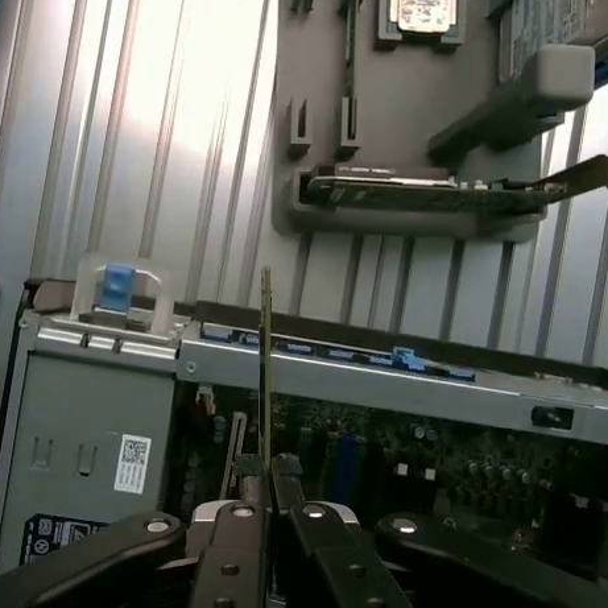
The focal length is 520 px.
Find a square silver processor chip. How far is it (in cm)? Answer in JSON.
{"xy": [424, 0], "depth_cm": 38.1}
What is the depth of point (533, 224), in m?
0.401
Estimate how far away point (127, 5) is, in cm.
39.3
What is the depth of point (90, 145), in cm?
39.2
